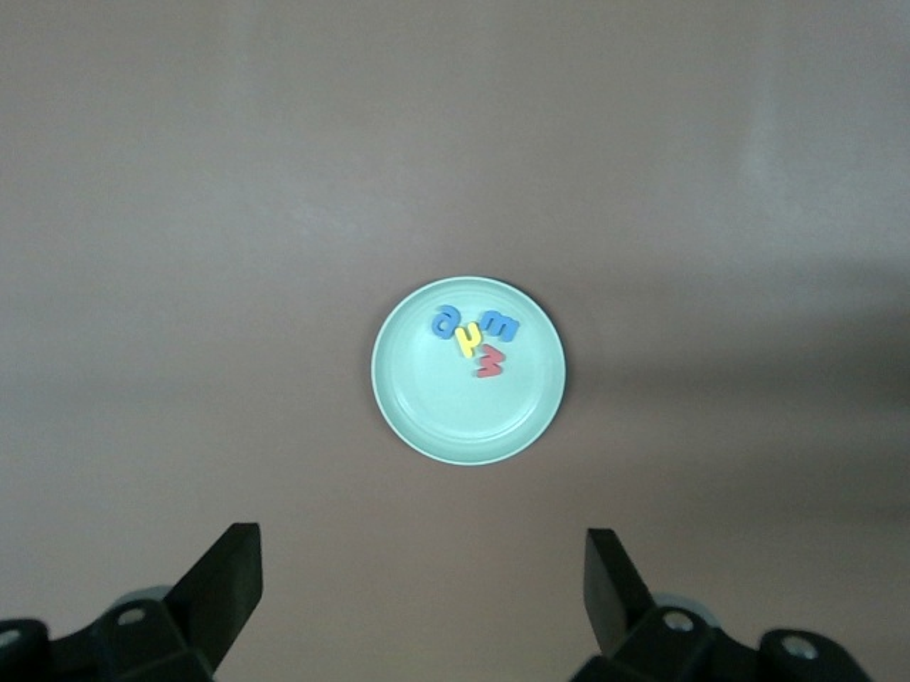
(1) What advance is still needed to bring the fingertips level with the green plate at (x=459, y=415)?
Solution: 16.9 in
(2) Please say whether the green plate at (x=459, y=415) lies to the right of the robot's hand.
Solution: yes
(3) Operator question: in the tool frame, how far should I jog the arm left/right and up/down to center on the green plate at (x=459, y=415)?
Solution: 0.4 in right / 1.9 in down
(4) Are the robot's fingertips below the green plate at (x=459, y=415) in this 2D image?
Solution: yes
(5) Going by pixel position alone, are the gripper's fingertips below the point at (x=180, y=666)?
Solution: no
